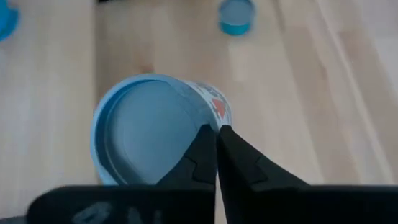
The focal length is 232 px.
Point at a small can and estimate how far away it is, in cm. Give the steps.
Location: (237, 14)
Endpoints: (218, 15), (254, 15)
Apparent span = 254 - 218 = 36 px
Actual span ≈ 6.2 cm
Distance from the camera = focal length × actual span / apparent span = 232 × 6.2 / 36 = 40.0 cm
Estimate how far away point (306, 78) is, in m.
0.386
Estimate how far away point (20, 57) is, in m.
0.300
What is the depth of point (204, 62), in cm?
42.3
